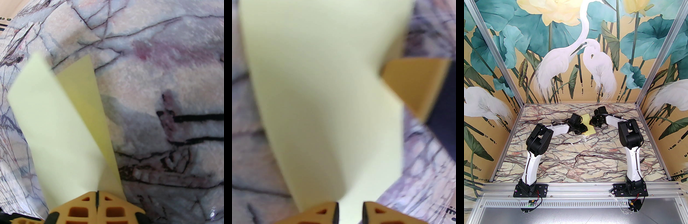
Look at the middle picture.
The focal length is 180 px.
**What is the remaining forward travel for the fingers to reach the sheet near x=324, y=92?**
2.1 centimetres.

